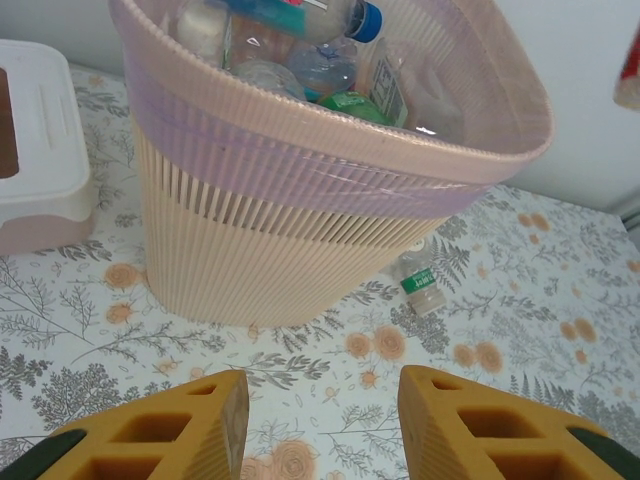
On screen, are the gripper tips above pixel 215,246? no
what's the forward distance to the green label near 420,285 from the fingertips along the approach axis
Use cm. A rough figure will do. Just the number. 34
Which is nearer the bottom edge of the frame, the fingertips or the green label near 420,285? the fingertips
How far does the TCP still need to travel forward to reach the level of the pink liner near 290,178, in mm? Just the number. 110
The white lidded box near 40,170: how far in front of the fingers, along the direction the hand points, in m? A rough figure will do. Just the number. 0.24
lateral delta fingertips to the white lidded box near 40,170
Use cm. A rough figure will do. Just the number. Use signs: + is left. 23
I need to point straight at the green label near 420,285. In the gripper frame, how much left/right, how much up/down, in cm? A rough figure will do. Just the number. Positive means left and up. (-12, -18)
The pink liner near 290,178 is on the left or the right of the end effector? left
